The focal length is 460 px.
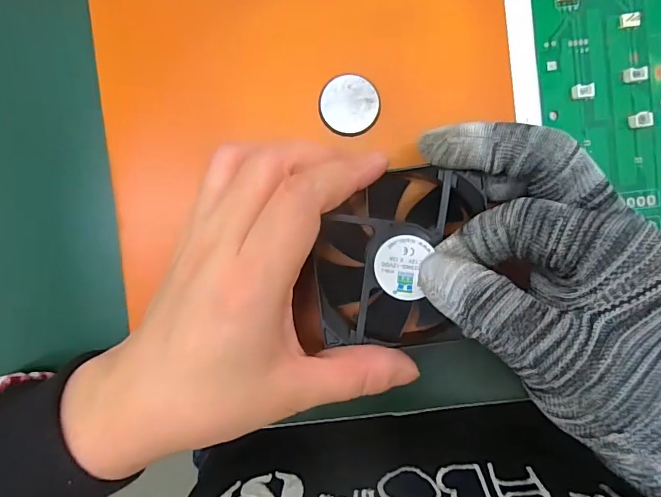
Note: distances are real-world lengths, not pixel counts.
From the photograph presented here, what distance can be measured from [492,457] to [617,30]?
21.7cm

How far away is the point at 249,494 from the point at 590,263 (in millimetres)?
176

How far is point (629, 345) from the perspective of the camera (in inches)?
5.93

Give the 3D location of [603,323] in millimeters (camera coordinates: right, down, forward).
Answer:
(92, 25, 154)

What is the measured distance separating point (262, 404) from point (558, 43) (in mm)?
217

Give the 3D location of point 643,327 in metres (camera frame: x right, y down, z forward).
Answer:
(0.104, 0.026, 0.151)

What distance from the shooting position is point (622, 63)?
0.720 feet

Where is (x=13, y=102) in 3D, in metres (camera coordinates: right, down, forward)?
(-0.455, -0.209, 0.659)

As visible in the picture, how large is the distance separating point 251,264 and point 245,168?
0.041m

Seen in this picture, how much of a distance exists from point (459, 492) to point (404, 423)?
0.163 ft

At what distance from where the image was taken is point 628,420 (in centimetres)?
15.2

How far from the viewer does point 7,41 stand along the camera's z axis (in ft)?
2.018

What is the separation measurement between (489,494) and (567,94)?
190 millimetres

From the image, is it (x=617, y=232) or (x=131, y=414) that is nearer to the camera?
(x=617, y=232)

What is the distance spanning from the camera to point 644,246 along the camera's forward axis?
151 mm

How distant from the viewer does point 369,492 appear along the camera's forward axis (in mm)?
207

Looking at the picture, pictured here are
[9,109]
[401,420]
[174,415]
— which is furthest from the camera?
[9,109]

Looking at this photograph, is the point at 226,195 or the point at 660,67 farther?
the point at 660,67

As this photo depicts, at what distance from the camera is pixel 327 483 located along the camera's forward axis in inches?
8.46

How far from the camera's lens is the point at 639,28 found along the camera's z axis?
216mm

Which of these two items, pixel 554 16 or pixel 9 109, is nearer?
pixel 554 16

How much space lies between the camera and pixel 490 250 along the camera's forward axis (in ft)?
0.587

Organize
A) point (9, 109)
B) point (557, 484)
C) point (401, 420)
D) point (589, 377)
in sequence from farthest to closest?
point (9, 109) > point (401, 420) > point (557, 484) > point (589, 377)
